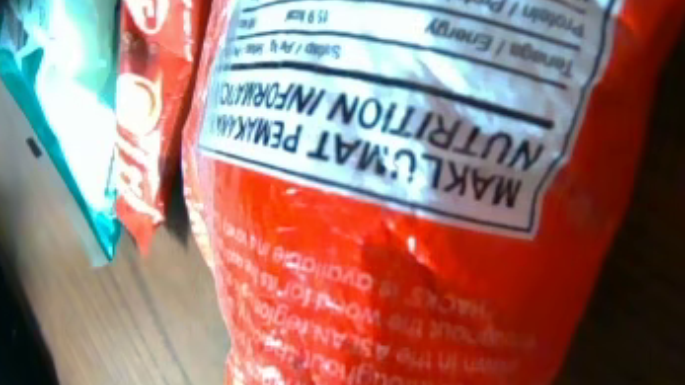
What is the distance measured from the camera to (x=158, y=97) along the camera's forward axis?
17.9 centimetres

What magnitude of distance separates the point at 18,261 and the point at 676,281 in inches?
15.08

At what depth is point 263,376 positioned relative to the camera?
62mm

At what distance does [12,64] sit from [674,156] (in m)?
0.286

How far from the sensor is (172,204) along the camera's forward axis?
0.669 ft

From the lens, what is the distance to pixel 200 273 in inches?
7.82

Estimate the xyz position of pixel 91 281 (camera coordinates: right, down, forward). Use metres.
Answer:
(-0.107, 0.038, 0.282)

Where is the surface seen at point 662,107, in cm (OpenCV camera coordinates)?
(4.2, -1.1, 8.2)

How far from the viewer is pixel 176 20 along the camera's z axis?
0.166m

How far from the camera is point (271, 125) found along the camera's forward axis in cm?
6.2

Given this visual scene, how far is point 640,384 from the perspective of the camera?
9.1cm

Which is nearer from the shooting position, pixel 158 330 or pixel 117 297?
pixel 158 330

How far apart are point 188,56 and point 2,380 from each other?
276mm

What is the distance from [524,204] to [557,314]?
1.2cm

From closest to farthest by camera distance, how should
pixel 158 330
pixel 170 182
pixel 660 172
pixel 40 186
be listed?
pixel 660 172 → pixel 170 182 → pixel 158 330 → pixel 40 186

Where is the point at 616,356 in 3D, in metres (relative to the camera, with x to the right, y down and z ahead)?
(0.041, 0.024, 0.093)

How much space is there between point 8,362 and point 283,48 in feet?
1.230

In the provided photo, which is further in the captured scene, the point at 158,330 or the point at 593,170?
the point at 158,330

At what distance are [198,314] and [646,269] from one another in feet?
0.487

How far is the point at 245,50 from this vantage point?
67 mm

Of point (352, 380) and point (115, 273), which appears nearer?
point (352, 380)

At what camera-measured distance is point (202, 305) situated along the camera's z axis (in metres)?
0.201

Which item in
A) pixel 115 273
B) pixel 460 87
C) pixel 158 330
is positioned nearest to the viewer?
pixel 460 87
